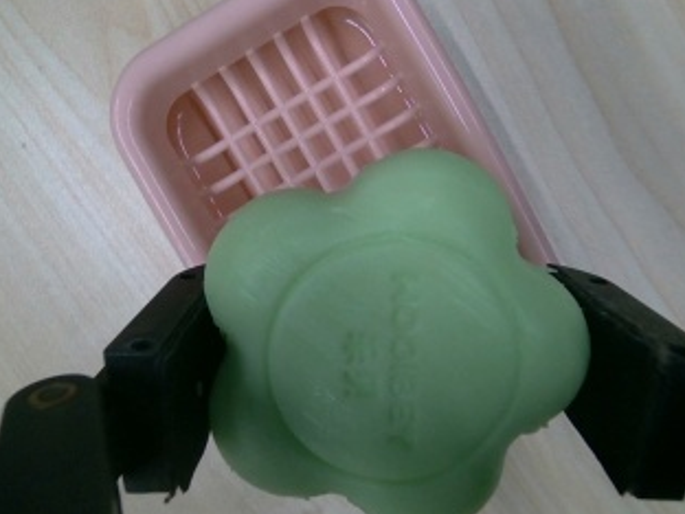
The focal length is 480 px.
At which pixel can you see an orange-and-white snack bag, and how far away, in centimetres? I can't find the orange-and-white snack bag in this picture.
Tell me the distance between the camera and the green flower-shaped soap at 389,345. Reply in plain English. In camera coordinates, the green flower-shaped soap at 389,345 has a depth of 6.7 cm.
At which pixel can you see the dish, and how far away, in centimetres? 301,115, 14.0 cm
